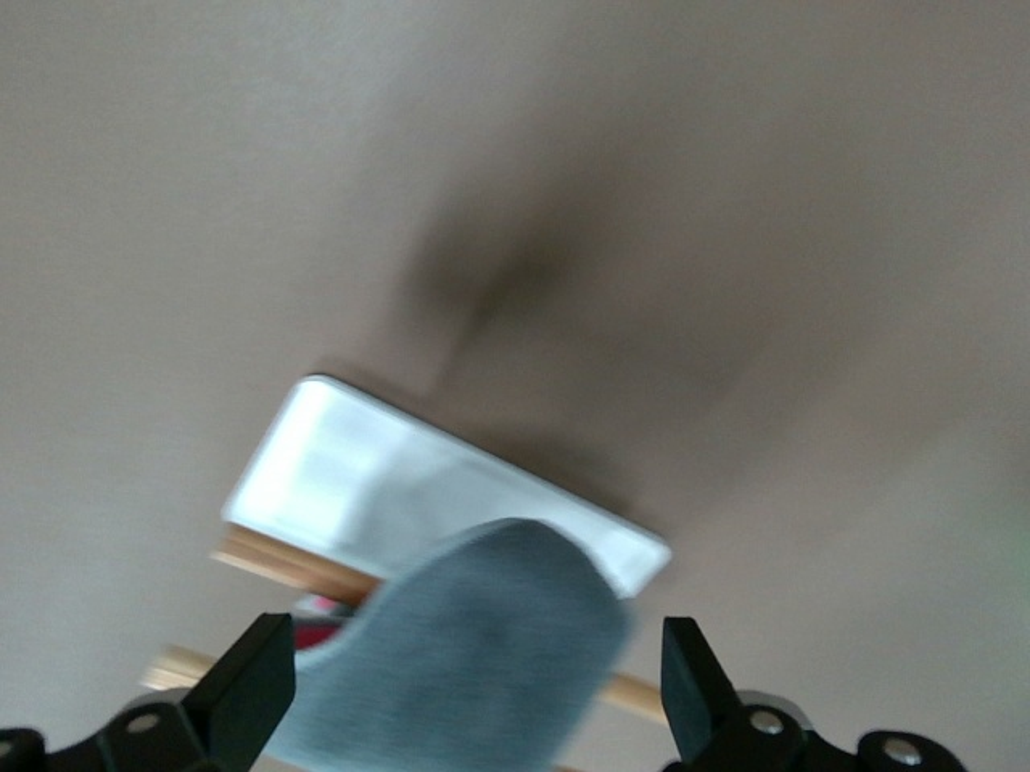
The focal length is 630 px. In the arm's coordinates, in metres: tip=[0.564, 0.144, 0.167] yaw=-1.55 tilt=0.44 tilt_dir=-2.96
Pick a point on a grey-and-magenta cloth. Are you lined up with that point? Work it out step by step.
Grey-and-magenta cloth: at (470, 666)
Where the gripper would land: (469, 342)
Gap right in the image ≈ -0.008 m
Gap up in the image ≈ -0.090 m
Image right, in the arm's axes = (cos(yaw), sin(yaw)) = (cos(-1.55), sin(-1.55)) = (0.021, -1.000)
Image up, in the arm's axes = (-sin(yaw), cos(yaw)) = (1.000, 0.021)
Move = gap right · image right + gap up · image up = -0.008 · (0.021, -1.000) + (-0.090) · (1.000, 0.021) = (-0.090, 0.006) m
Goal = tip + move = (0.564, 0.144) + (-0.090, 0.006) = (0.474, 0.150) m
Length of the move = √((-0.090)² + 0.006²) = 0.090 m
Lined up (within 0.02 m)? 0.090 ≥ 0.02, so no
